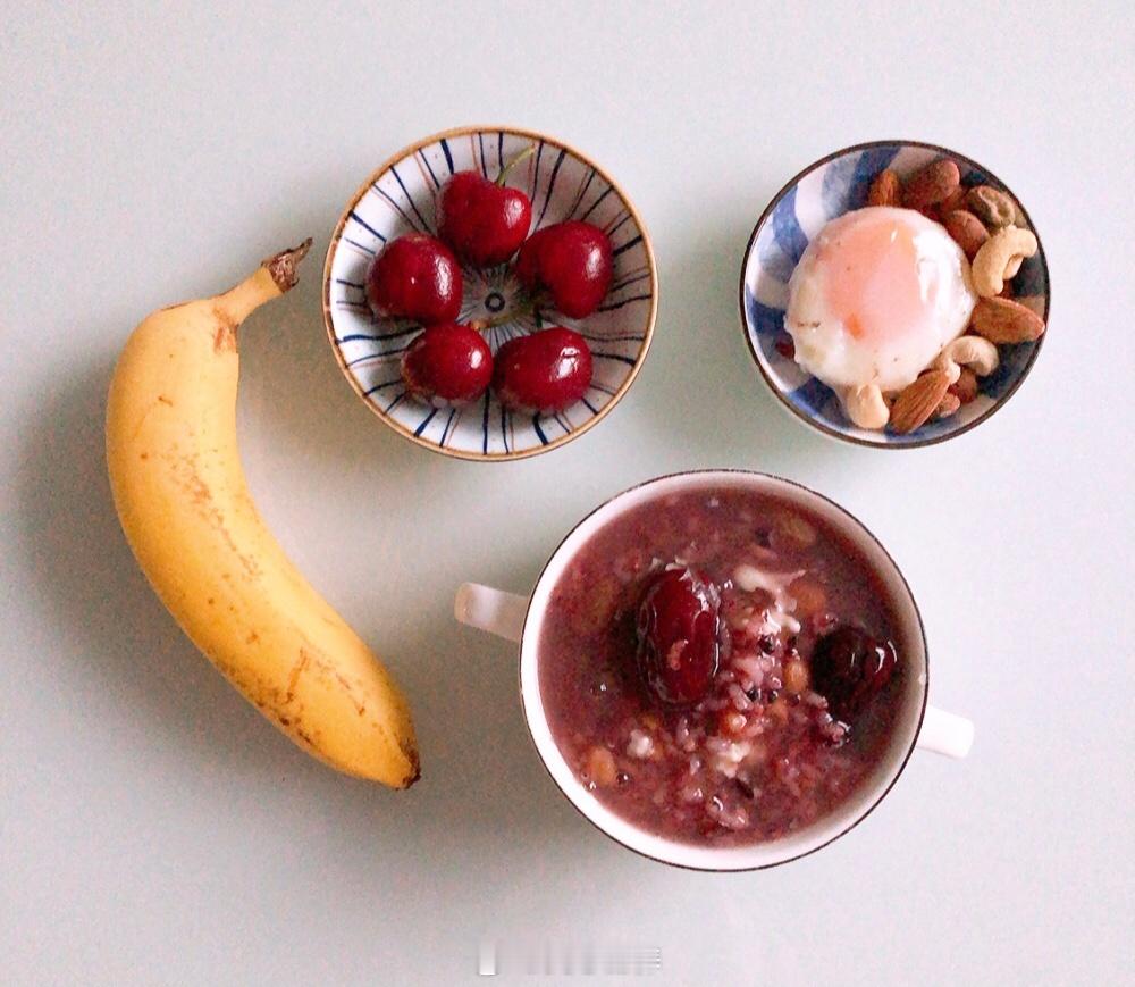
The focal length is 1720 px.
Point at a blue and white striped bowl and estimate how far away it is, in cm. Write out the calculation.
Position in the image: (487, 289)
Opposite edges: (324, 300), (657, 277)
Size in the image = sqrt((657 - 324)^2 + (300 - 277)^2) = 334 px
Physical size ≈ 10.4 cm
Distance from the camera = focal length * physical size / size in the image = 1720 * 10.4 / 334 = 53.6 cm
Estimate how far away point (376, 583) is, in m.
0.554
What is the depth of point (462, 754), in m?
0.553
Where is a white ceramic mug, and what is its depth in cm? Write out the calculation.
Position in the image: (746, 856)
Opposite edges: (460, 602), (968, 747)
Size in the image = sqrt((968 - 460)^2 + (747 - 602)^2) = 528 px
Physical size ≈ 15.3 cm
Distance from the camera = focal length * physical size / size in the image = 1720 * 15.3 / 528 = 49.8 cm
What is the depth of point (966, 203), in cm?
54.0
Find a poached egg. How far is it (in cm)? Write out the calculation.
Position in the image: (877, 299)
Opposite edges: (803, 367), (948, 233)
Size in the image = sqrt((948 - 803)^2 + (367 - 233)^2) = 197 px
Physical size ≈ 6.1 cm
Distance from the camera = focal length * physical size / size in the image = 1720 * 6.1 / 197 = 53.3 cm
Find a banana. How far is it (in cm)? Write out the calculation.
Position in the image: (234, 540)
Opposite edges: (143, 321), (347, 771)
Size in the image = sqrt((347 - 143)^2 + (771 - 321)^2) = 494 px
Physical size ≈ 14.8 cm
Distance from the camera = focal length * physical size / size in the image = 1720 * 14.8 / 494 = 51.5 cm
